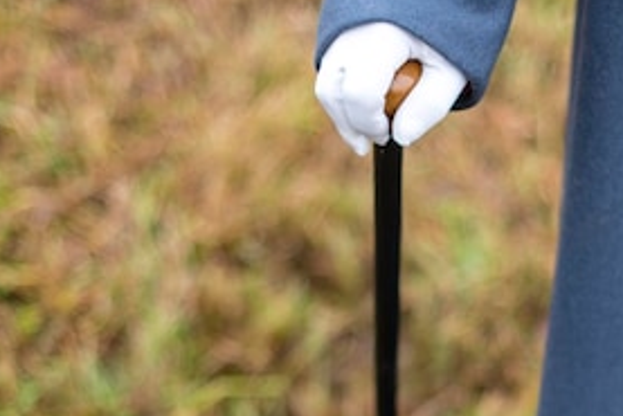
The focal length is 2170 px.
### how far between the spot at pixel (7, 385) and the black walking cane located at (390, 358)
1.10 m

### How much farther into the scene does the black walking cane located at (390, 358) lie than the white glove located at (372, 82)?
0.53 m

### Need to know the nearer one: the spot at pixel (7, 385) or the spot at pixel (610, 39).
the spot at pixel (610, 39)

### Give the 3D distance separating the white glove located at (372, 82) and the spot at pixel (610, 39).
0.25 m

### How far is the spot at pixel (468, 19) from me, looking through this camera?
2.18 m

### For this image, determine the depth of the spot at pixel (599, 194).
2.29 m

### Not the pixel distance, the real one: how far is the spot at pixel (599, 194) from the spot at pixel (468, 19)?
0.24 m

